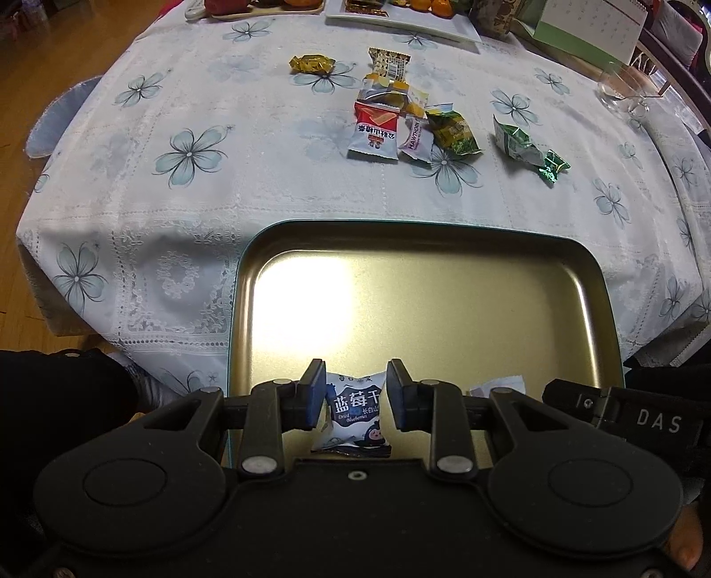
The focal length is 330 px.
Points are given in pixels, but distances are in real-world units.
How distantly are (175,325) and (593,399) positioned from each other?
1.015 feet

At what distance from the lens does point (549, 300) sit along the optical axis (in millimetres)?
259

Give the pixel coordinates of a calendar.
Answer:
(591, 26)

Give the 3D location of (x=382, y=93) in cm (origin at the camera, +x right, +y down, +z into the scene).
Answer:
(2.4, -20.3, 30.0)

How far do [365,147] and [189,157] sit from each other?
0.555ft

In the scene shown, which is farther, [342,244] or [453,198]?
[453,198]

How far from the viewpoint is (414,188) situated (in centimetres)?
28.4

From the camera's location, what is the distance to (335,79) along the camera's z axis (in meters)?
0.330

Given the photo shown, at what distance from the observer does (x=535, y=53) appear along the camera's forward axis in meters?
0.448

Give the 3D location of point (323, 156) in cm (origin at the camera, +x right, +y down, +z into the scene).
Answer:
(-3.2, -12.2, 28.6)

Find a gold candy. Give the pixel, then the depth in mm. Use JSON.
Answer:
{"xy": [310, 63], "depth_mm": 317}

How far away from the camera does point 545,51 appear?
1.489ft

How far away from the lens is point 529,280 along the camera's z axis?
262 mm

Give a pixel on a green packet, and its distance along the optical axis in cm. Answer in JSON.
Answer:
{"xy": [526, 147], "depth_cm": 28.9}

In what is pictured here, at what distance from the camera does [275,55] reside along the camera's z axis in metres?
0.337

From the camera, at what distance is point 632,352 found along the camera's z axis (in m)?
0.318

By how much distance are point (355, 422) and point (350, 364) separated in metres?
0.045

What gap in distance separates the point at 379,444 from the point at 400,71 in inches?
14.83

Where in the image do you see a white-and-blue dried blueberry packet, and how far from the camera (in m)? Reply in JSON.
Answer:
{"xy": [355, 411], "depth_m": 0.193}

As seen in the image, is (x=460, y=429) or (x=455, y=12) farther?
(x=455, y=12)

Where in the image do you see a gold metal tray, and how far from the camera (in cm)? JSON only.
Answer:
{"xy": [596, 284], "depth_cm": 24.9}

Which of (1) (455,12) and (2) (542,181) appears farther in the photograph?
(1) (455,12)

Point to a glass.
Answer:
[627, 87]
